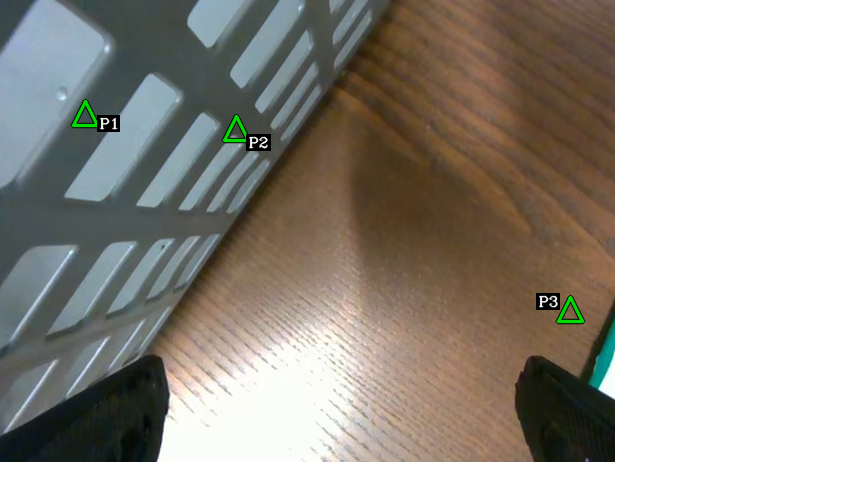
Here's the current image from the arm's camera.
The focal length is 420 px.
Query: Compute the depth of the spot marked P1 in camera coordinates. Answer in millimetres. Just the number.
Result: 84
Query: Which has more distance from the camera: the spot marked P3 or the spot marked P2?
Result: spot marked P3
